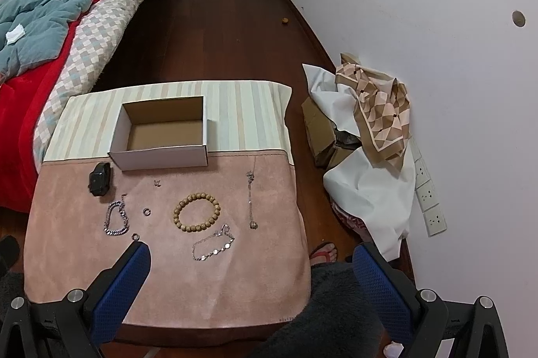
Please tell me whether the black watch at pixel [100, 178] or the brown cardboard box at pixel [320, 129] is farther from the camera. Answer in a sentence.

My answer is the brown cardboard box.

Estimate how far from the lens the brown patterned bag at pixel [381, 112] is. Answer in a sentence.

It's roughly 75.0 centimetres from the lens.

